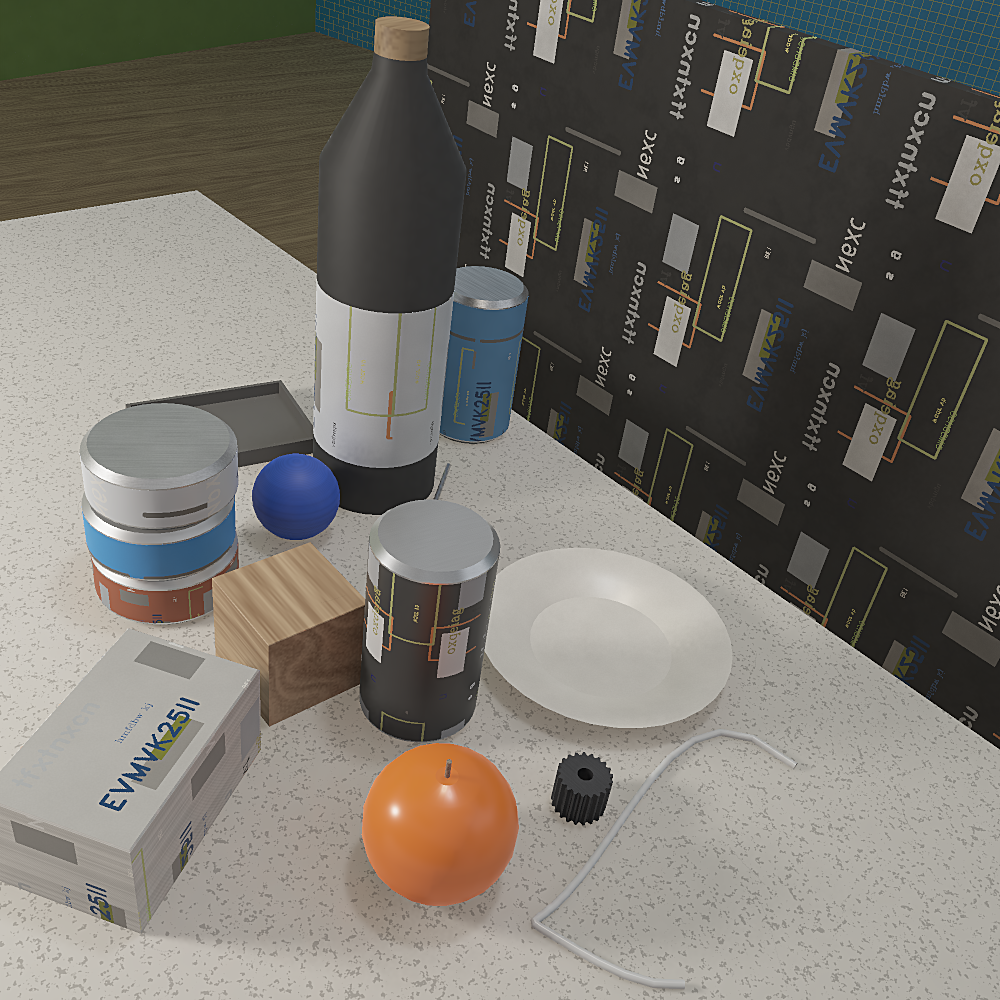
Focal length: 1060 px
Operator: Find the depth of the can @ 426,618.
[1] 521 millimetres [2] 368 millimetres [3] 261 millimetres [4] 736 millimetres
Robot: [1]
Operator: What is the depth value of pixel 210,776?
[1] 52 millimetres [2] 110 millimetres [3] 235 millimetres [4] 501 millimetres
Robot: [4]
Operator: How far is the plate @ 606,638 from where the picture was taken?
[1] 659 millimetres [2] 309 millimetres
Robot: [1]
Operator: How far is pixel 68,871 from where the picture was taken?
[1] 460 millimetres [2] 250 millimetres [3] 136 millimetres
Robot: [1]
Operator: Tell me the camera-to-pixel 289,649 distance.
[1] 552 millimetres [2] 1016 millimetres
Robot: [1]
